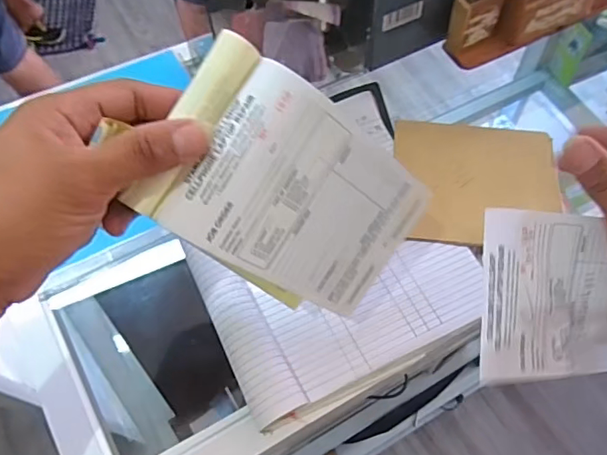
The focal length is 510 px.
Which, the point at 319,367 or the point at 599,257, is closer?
the point at 599,257

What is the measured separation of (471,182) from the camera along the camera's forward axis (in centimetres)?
46.2

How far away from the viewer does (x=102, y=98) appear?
0.279m

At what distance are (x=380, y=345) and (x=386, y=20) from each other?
30.4 cm

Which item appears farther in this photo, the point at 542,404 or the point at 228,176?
the point at 542,404

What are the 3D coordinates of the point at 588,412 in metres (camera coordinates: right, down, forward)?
(0.786, 0.508, 1.264)

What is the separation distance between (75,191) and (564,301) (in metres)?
0.286

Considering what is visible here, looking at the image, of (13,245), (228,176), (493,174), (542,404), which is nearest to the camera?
(13,245)

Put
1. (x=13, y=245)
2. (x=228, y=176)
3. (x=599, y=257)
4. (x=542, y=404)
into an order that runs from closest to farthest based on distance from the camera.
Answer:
(x=13, y=245), (x=228, y=176), (x=599, y=257), (x=542, y=404)

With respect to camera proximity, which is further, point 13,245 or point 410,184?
point 410,184

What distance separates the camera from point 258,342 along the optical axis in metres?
0.382

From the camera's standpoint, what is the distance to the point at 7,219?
236mm

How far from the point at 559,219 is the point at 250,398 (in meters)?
0.244

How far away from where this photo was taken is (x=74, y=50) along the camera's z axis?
2.048m

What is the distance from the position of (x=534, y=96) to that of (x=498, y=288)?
73.3cm

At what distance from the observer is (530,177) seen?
47.2cm

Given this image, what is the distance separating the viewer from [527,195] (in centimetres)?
45.9

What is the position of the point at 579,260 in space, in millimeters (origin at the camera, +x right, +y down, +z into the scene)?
(181, 21, 311)

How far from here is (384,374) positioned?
1.240ft

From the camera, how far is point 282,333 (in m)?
0.390

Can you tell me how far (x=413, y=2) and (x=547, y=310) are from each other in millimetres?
326

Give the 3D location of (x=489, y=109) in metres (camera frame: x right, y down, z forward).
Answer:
(0.367, -0.228, 0.988)

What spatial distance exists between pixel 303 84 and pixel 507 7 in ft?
1.087
